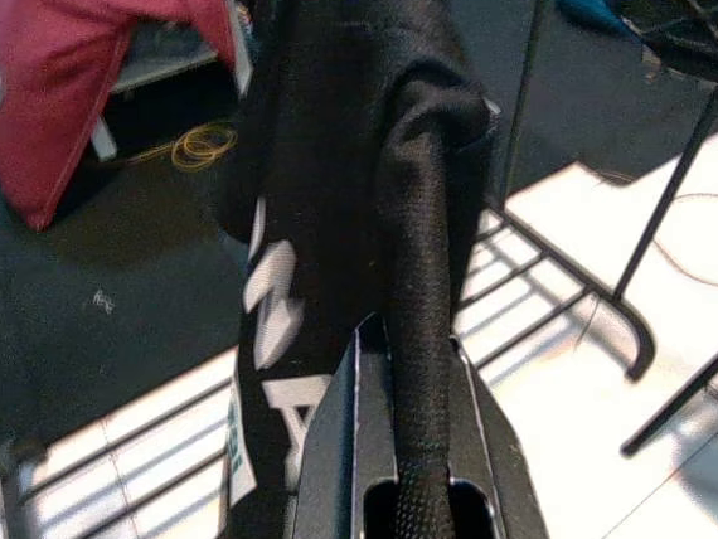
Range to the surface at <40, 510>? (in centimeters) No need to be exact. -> 81 cm
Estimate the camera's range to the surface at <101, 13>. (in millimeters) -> 1062 mm
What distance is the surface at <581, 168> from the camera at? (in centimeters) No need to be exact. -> 127 cm
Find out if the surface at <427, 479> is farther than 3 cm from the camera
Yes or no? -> yes
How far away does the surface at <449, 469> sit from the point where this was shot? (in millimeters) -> 67 mm
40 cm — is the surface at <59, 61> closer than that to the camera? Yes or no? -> no
